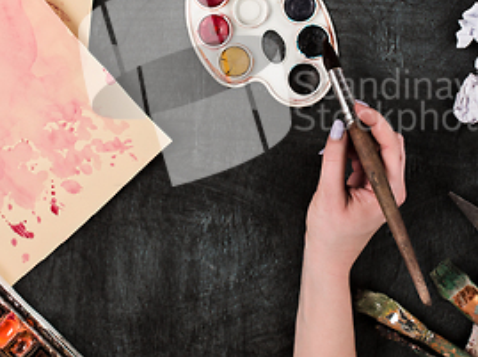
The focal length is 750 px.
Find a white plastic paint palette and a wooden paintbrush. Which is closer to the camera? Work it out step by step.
White plastic paint palette: pixel (260, 23), depth: about 56.2 cm
Wooden paintbrush: pixel (374, 169), depth: about 47.3 cm
Depths: 47.3 < 56.2
Answer: wooden paintbrush
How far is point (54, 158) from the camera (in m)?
0.562
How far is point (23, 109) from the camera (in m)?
0.561
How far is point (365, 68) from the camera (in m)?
0.567
